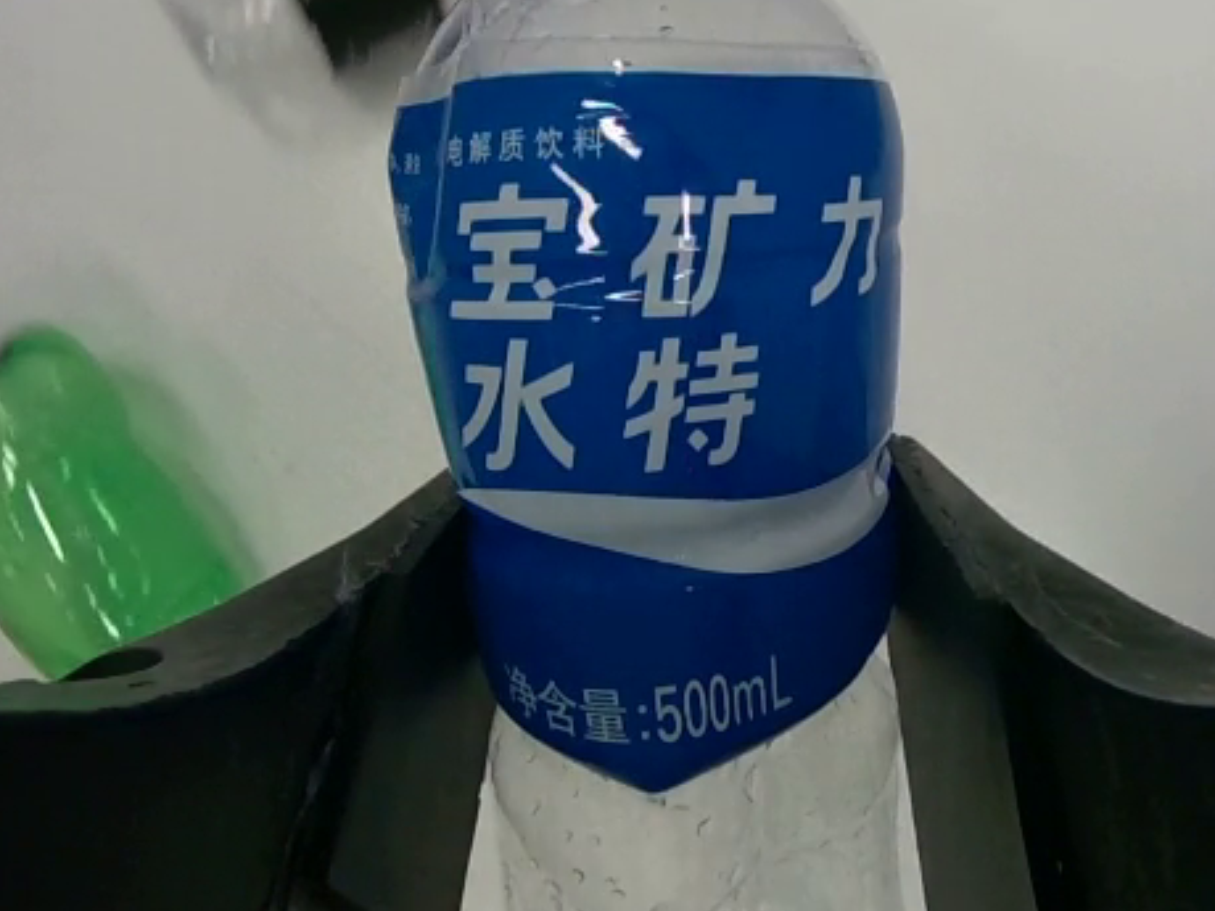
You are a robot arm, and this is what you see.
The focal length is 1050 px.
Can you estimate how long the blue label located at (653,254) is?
2.5 in, roughly.
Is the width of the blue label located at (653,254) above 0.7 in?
yes
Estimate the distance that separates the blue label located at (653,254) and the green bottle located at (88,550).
Somewhere around 10.5 in.
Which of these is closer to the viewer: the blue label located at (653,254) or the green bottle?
The blue label is the nearer one.
